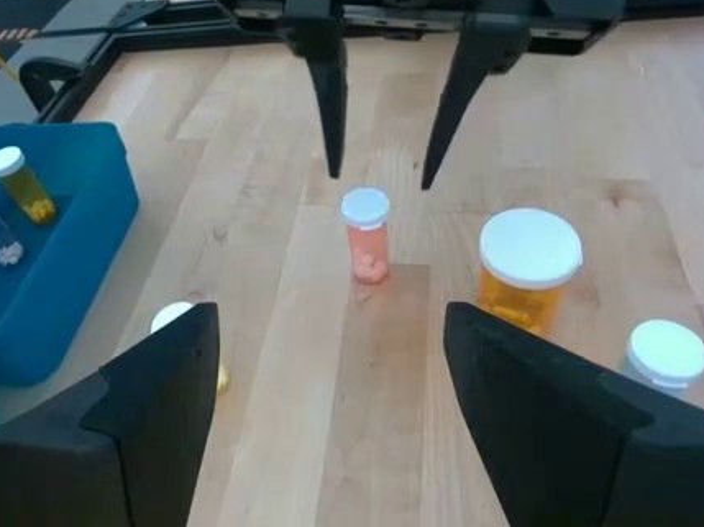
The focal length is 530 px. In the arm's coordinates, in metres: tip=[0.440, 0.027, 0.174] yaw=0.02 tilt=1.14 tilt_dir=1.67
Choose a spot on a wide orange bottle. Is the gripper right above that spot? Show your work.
Wide orange bottle: at (529, 266)
Going straight down, the gripper lands: below the picture
Gap right in the picture ≈ 0.084 m
Gap up in the picture ≈ 0.099 m
Picture right, in the arm's axes = (cos(yaw), sin(yaw)) = (cos(0.02), sin(0.02)) = (1.000, 0.020)
Picture up, in the arm's axes = (-sin(yaw), cos(yaw)) = (-0.020, 1.000)
Move = gap right · picture right + gap up · picture up = 0.084 · (1.000, 0.020) + 0.099 · (-0.020, 1.000) = (0.082, 0.101) m
Target = tip + move = (0.440, 0.027) + (0.082, 0.101) = (0.522, 0.128) m
Distance to move = √(0.082² + 0.101²) = 0.130 m
Lined up (within 0.02 m)? 0.130 ≥ 0.02, so no
